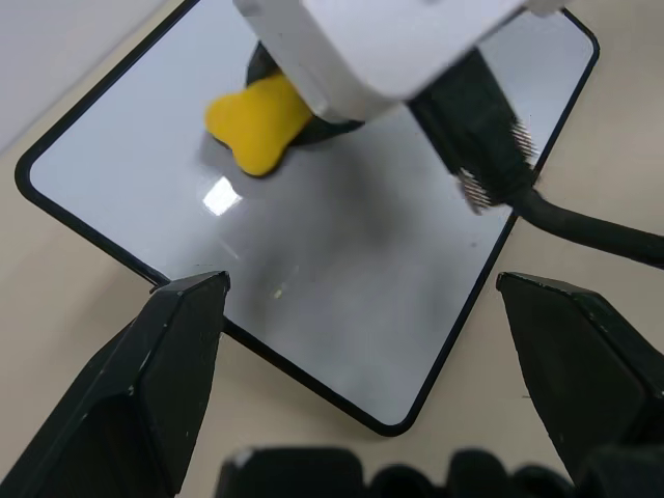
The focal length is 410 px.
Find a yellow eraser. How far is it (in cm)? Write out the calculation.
Location: (259, 119)
Opposite edges: (238, 93), (286, 149)
Size in pixels = √((286 - 238)² + (149 - 93)²) = 74 px
Physical size ≈ 2.7 cm
Depth = focal length · physical size / size in pixels = 410 · 2.7 / 74 = 15.0 cm
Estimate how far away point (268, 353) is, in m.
0.155
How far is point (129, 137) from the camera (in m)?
0.147
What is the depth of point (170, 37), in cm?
15.9
